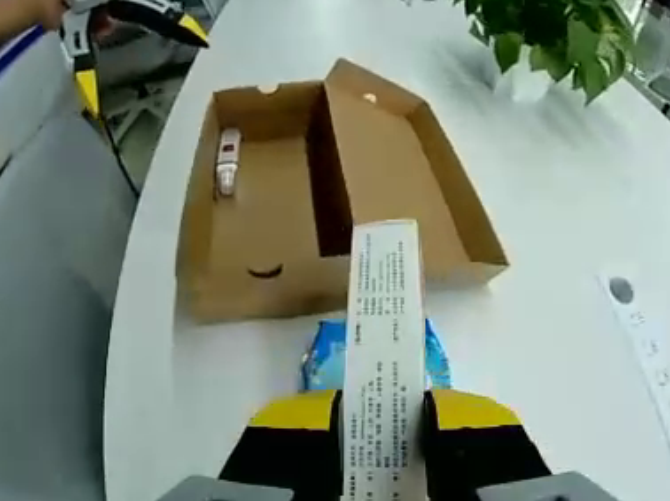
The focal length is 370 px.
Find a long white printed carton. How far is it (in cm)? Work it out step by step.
Pixel: (387, 340)
Endpoints: (344, 371), (424, 371)
Apparent size = 424 - 344 = 80 px
True size ≈ 2.6 cm
Depth = focal length * true size / apparent size = 370 * 2.6 / 80 = 12.0 cm
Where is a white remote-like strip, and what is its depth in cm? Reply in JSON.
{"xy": [649, 358], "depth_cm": 34.2}
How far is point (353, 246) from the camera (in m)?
0.150
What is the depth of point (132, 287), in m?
0.340
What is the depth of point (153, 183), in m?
0.443
